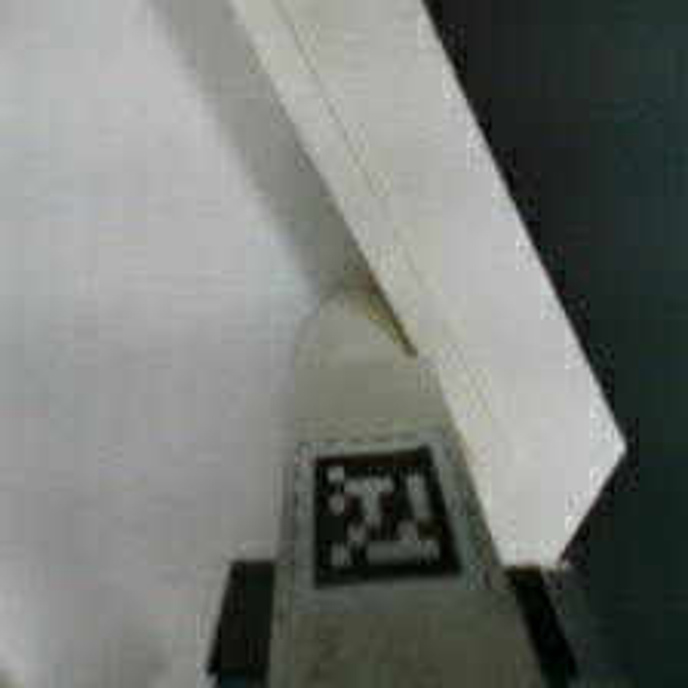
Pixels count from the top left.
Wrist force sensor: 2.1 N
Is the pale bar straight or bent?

Straight

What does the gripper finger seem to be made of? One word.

Plastic

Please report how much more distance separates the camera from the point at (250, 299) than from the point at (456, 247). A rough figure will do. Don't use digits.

twenty-four millimetres

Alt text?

A gripper finger with a black-and-white square marker reaches beside a long pale bar.

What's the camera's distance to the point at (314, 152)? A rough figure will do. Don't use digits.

ninety-nine millimetres

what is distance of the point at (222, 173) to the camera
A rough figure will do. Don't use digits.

one hundred twenty-three millimetres

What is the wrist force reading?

2.1 N

